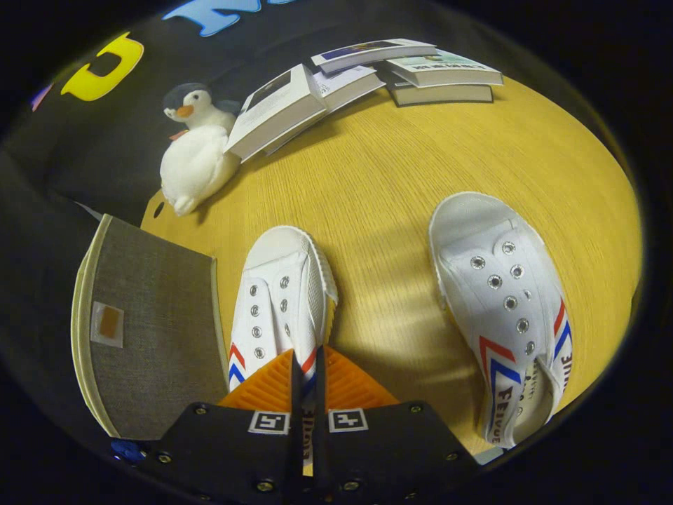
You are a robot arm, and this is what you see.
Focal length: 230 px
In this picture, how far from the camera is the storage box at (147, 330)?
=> 14.9 centimeters
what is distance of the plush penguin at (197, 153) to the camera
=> 28.8 centimeters
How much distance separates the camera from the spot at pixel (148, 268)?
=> 17.8 centimeters
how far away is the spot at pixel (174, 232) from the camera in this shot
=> 39.9 centimeters
